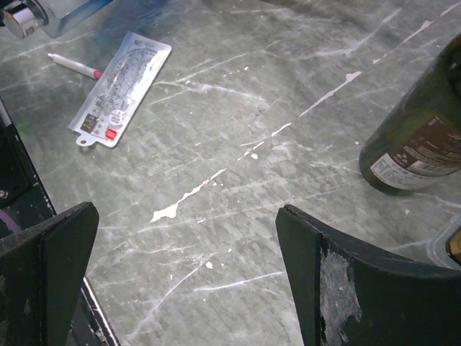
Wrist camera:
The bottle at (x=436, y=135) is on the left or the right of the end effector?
Right.

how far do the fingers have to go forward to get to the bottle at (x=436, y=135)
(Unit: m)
Approx. 0.079 m.

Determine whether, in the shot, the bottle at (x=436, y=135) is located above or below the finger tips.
Above.

